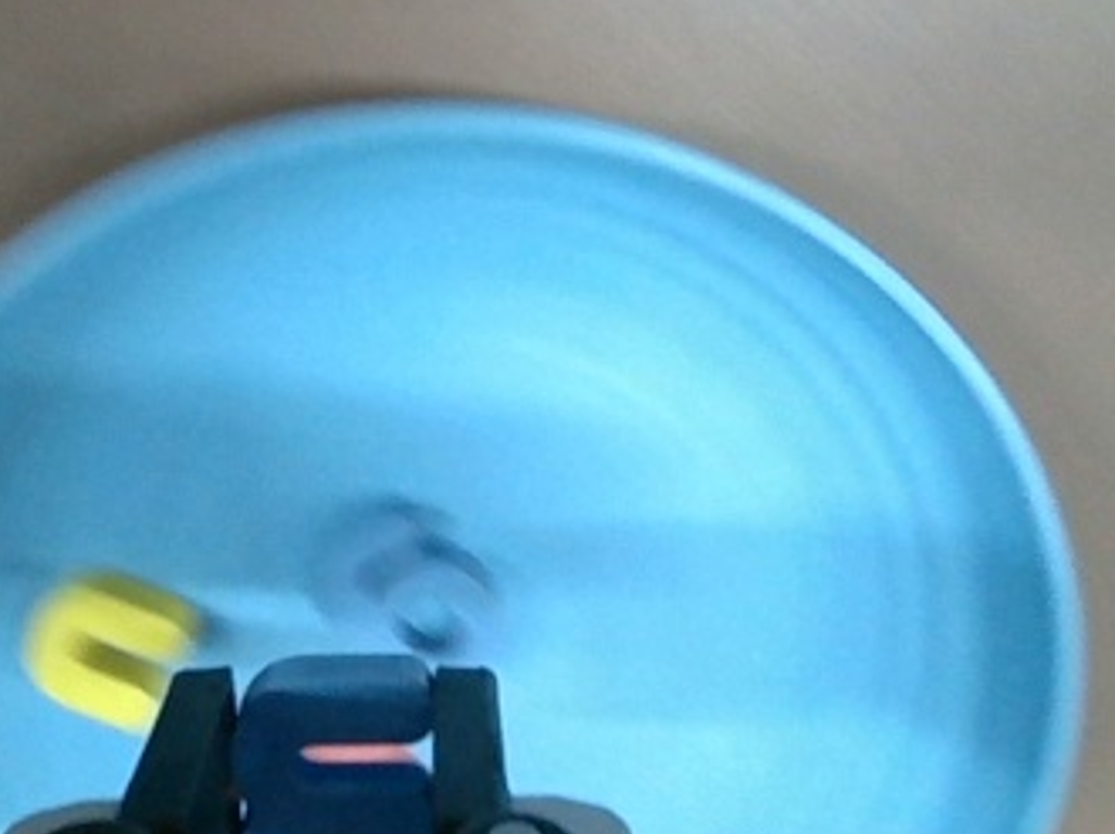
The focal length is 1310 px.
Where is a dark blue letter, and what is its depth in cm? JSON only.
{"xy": [339, 744], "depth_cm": 14.0}
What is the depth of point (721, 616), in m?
0.222
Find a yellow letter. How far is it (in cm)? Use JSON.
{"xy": [103, 643], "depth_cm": 21.7}
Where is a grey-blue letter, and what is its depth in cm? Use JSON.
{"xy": [407, 575], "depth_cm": 21.2}
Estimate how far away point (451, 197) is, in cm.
19.7
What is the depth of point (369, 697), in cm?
14.1
